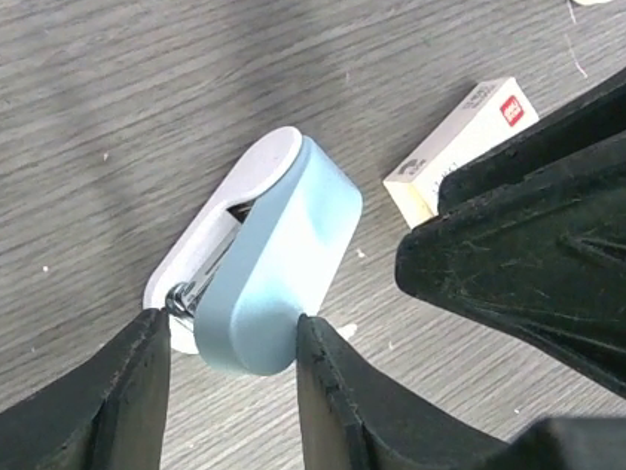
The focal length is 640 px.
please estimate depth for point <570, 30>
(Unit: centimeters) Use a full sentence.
The camera is separated from point <570, 30> by 25.5 centimeters.
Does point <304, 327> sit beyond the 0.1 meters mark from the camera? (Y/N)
Y
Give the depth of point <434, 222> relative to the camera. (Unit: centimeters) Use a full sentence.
The distance from the camera to point <434, 222> is 12.8 centimeters.
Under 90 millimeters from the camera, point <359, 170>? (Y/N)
N
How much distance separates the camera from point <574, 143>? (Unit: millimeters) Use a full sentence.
The range from the camera to point <574, 143> is 131 millimeters.
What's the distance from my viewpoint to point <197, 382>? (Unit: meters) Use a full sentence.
The distance between the lens and point <197, 382> is 0.183 meters.
